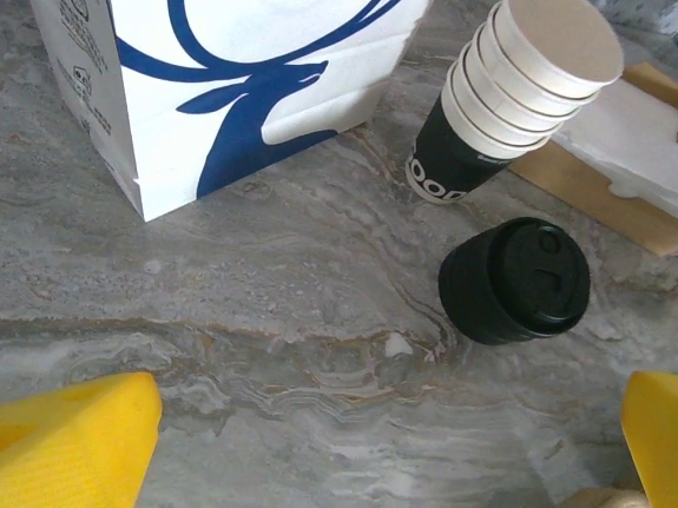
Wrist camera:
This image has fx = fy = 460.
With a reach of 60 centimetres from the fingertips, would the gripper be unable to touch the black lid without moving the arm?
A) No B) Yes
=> A
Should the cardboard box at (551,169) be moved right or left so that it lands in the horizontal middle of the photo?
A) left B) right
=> A
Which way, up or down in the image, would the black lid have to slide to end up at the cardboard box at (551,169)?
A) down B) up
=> B
